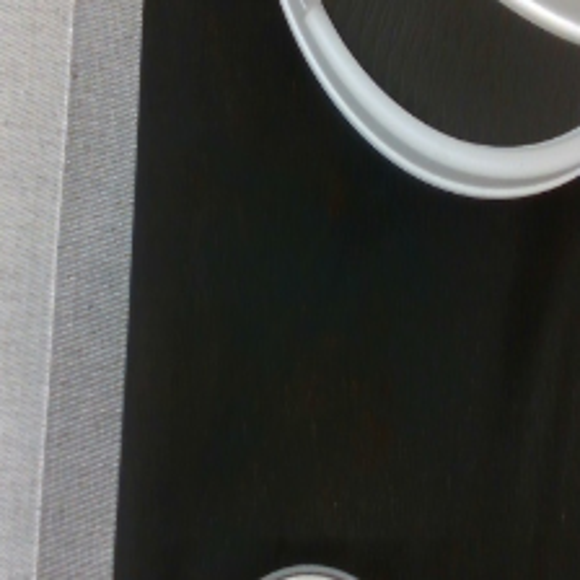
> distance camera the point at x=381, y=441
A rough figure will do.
39 cm
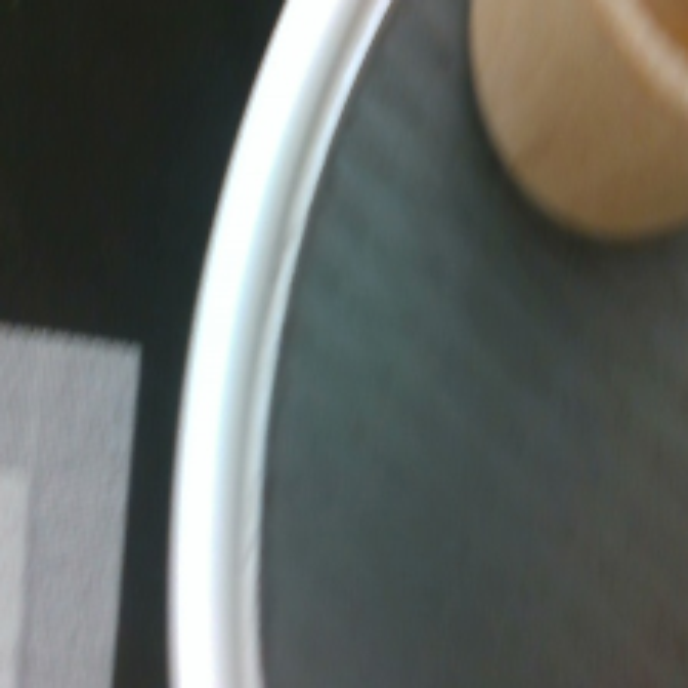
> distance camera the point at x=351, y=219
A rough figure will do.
16 cm
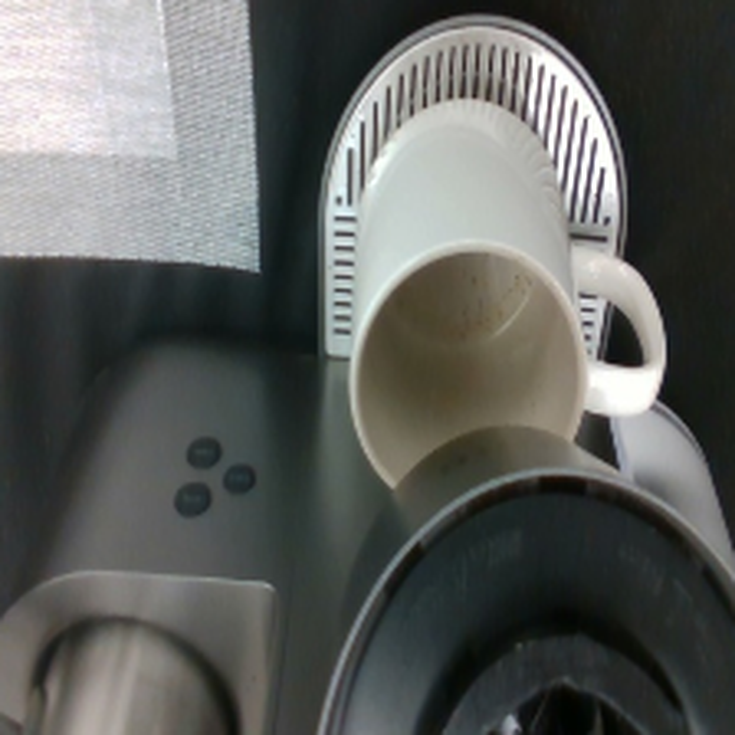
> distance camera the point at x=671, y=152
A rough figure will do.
40 cm
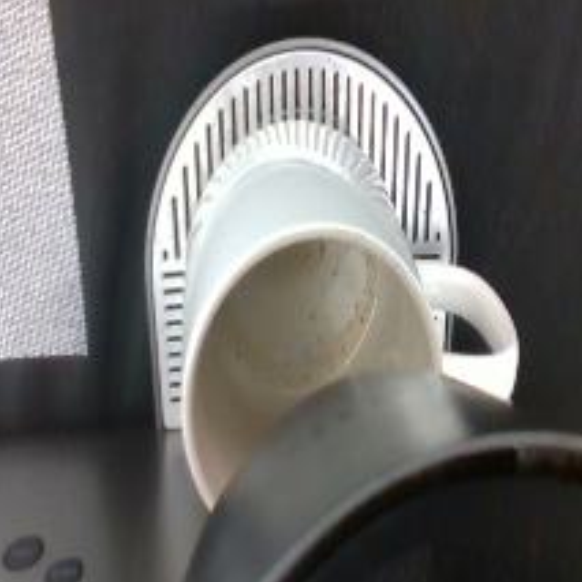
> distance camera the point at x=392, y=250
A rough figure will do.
23 cm
